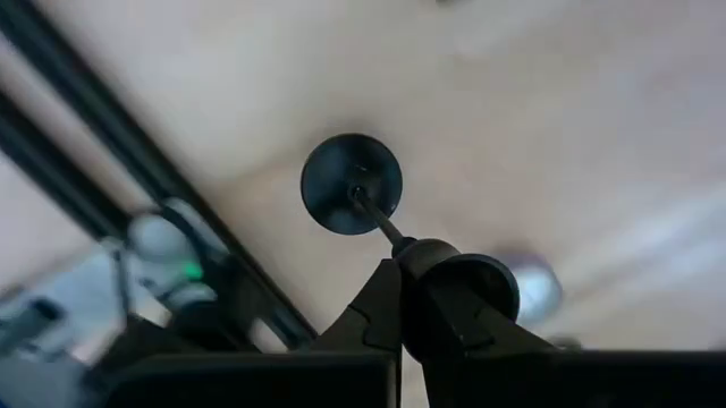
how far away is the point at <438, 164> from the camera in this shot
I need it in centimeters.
That's 28.2 centimeters.
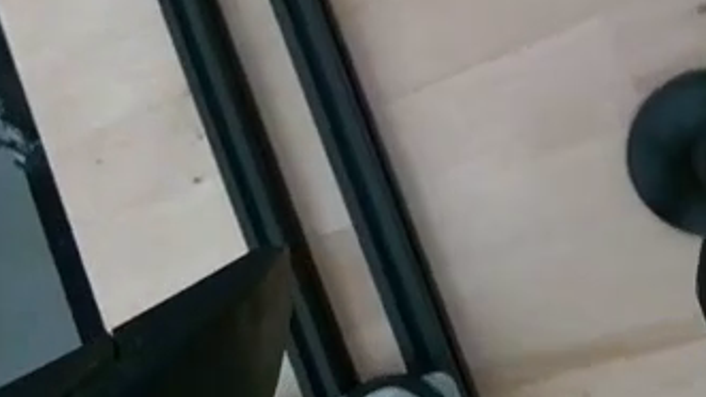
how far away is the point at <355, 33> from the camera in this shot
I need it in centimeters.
That's 31.8 centimeters.
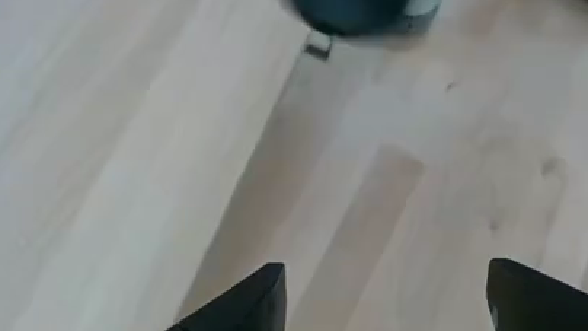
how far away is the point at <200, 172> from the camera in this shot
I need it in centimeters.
That's 29.1 centimeters.
